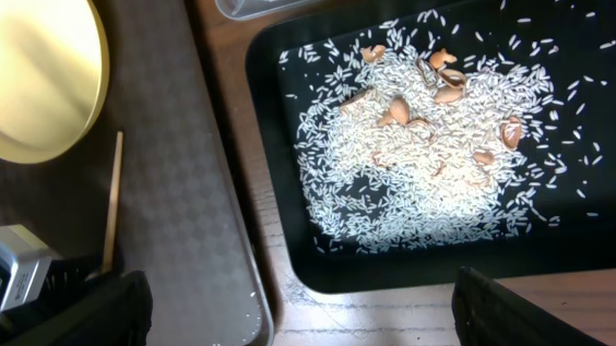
Question: Where's the yellow plate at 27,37 relative to the claw, left or right?
Answer: left

Question: Where's the black tray at 602,242 relative to the claw, left or right?
Answer: right

Question: How far up or down in the gripper frame must the TCP shift to be aligned with the yellow plate?
Answer: 4.9 cm up

Question: The black tray at 602,242: still ahead of the fingertips after they advance 7 cm in the direction they face? Return a boolean.
Answer: true

